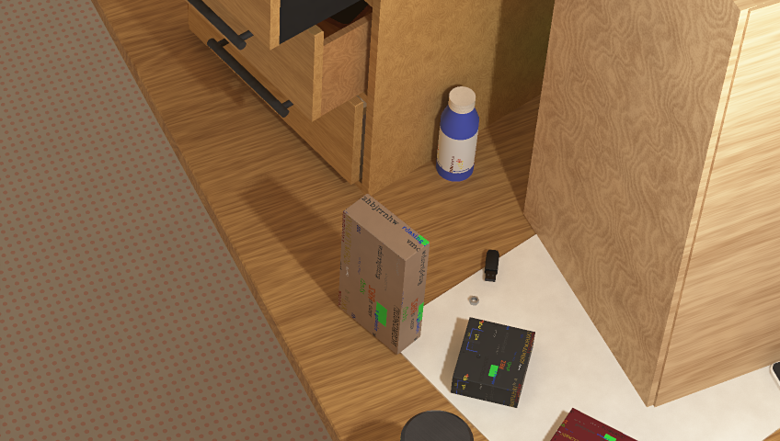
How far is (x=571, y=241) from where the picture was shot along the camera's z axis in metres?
2.50

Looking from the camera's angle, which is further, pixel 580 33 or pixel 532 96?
pixel 532 96

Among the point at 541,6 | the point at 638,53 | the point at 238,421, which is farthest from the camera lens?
the point at 238,421

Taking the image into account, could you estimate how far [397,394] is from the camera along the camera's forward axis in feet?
8.02

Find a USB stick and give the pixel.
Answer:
[491, 265]

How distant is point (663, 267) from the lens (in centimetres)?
229.5

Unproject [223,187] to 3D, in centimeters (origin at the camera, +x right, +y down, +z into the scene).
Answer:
(-19.1, -3.8, 261.7)

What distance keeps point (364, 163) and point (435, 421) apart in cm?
40.2

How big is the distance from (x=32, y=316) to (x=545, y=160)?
132.4 cm

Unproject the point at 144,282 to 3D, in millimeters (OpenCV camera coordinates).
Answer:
(-391, 99, 3634)

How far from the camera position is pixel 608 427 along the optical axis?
2392 mm

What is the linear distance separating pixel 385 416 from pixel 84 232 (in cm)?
137.1

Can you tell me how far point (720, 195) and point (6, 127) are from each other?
1909 mm

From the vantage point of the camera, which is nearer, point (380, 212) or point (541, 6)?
point (380, 212)

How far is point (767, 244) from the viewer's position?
229.4 centimetres

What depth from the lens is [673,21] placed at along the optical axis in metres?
2.11

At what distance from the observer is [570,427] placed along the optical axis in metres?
2.39

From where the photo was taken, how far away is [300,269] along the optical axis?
2547 mm
